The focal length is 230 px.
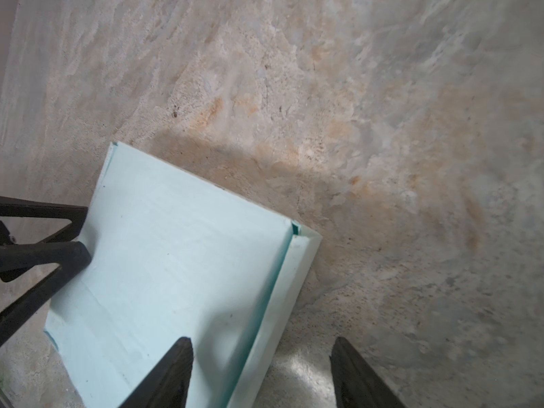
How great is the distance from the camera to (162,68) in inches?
8.52

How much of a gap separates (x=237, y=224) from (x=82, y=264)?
0.386 ft

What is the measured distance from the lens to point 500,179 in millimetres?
104

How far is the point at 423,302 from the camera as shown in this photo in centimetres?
10.6

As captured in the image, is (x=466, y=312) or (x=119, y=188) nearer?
(x=466, y=312)

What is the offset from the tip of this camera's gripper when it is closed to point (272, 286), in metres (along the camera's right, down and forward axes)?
(0.007, -0.025, 0.001)

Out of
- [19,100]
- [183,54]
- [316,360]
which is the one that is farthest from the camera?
[19,100]

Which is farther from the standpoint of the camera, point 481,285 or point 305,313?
point 305,313

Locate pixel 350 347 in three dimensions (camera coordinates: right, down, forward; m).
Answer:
(0.029, 0.050, 0.083)

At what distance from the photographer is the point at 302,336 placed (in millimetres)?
124

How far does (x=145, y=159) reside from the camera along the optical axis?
143mm

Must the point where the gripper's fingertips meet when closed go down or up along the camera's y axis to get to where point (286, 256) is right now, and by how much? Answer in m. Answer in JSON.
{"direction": "up", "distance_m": 0.037}

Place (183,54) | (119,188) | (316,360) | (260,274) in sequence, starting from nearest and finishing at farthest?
1. (260,274)
2. (316,360)
3. (119,188)
4. (183,54)

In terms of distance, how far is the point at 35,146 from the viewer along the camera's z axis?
1.068ft

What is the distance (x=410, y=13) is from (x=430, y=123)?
58mm

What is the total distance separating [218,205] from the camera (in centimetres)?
11.0

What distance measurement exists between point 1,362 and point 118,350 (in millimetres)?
364

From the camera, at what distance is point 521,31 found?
0.363 ft

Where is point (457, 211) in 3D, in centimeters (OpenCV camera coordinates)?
(8.2, 0.4, 10.8)

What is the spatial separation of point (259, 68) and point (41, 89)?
0.397m

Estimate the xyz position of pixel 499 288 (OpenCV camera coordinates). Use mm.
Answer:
(92, 32, 97)

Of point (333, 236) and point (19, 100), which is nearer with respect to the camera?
point (333, 236)

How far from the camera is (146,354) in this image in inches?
4.24

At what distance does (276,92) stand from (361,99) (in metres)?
0.055

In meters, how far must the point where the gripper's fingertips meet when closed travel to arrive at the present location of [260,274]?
0.029

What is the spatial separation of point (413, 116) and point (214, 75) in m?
0.144

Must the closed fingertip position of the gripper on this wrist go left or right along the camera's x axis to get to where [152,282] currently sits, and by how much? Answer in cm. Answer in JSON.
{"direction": "left", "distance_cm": 5.7}
